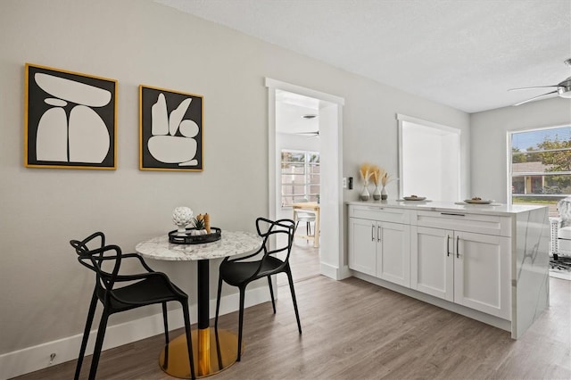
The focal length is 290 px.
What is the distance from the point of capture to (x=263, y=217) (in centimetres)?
294

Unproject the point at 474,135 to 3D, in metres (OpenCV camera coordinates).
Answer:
(3.76, -1.09, 5.84)

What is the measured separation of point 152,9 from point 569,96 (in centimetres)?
432

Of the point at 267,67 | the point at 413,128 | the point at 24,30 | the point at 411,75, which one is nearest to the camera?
the point at 24,30

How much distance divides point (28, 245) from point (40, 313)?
0.45 m

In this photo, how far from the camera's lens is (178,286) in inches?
97.5

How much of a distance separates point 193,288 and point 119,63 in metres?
1.88

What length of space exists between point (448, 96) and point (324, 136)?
2491mm

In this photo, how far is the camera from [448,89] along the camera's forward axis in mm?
4406

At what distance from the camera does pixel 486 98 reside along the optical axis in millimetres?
4852

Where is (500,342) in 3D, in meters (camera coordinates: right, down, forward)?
(1.60, 1.14, 2.19)

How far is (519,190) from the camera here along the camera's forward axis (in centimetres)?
543

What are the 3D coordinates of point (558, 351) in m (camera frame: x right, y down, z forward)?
(1.93, 1.13, 2.07)

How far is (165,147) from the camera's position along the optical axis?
7.77 feet

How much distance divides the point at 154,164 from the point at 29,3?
1.24 meters

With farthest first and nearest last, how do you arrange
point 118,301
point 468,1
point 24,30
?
1. point 468,1
2. point 24,30
3. point 118,301

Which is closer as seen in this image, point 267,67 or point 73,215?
point 73,215

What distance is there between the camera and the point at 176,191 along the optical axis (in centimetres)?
244

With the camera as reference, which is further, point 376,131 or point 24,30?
point 376,131

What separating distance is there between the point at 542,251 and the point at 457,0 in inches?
91.3

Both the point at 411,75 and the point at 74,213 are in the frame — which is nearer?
the point at 74,213

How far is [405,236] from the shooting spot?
3010mm

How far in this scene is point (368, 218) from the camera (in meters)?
3.41
